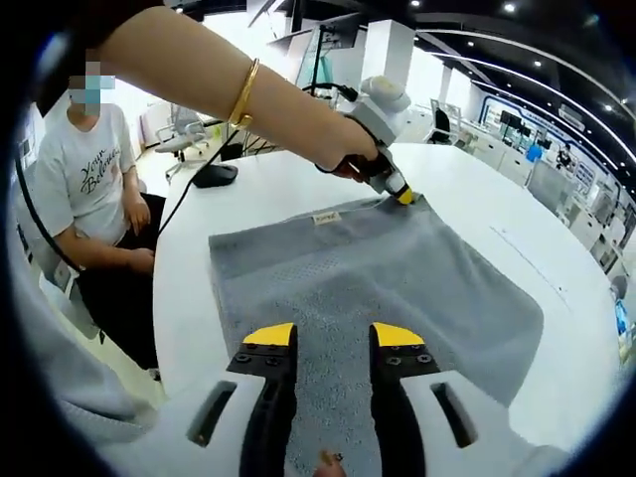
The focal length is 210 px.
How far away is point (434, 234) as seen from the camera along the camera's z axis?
31.1cm

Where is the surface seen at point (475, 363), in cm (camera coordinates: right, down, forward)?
(16.0, 14.3, 14.9)

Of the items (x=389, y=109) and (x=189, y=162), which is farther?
(x=189, y=162)

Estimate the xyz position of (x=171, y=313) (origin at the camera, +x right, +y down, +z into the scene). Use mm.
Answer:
(-173, 91, 170)

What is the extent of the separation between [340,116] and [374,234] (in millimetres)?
171

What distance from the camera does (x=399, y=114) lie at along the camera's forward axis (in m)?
0.22

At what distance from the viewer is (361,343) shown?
17.6 cm

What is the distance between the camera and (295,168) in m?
0.45

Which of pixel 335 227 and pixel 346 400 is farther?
pixel 335 227

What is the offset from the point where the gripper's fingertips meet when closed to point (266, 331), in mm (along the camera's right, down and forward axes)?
(-44, -3, -29)

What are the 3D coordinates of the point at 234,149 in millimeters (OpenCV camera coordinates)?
(-929, -813, 1813)

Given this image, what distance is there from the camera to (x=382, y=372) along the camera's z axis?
65 mm

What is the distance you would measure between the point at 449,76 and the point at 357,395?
6699 millimetres

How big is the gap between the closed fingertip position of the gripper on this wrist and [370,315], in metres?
0.08

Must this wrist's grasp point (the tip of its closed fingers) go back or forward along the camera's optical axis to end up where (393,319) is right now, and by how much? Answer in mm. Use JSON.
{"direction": "forward", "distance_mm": 69}

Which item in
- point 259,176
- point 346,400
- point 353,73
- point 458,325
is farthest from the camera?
point 353,73

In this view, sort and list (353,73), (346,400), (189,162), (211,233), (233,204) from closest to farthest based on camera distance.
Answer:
(346,400)
(211,233)
(233,204)
(189,162)
(353,73)

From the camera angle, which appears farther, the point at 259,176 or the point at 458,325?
the point at 259,176

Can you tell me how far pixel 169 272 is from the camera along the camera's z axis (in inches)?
8.23

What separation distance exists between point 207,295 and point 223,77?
8.35 inches

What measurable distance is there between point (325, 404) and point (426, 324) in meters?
0.13

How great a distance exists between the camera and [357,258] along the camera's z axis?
0.26 metres

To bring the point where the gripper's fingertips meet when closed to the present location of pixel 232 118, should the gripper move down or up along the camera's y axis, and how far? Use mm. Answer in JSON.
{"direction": "up", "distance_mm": 139}

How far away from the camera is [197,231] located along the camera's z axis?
271mm

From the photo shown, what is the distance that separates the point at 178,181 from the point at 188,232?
0.20 metres

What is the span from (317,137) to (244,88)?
0.264ft

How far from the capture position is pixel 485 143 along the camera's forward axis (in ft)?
7.12
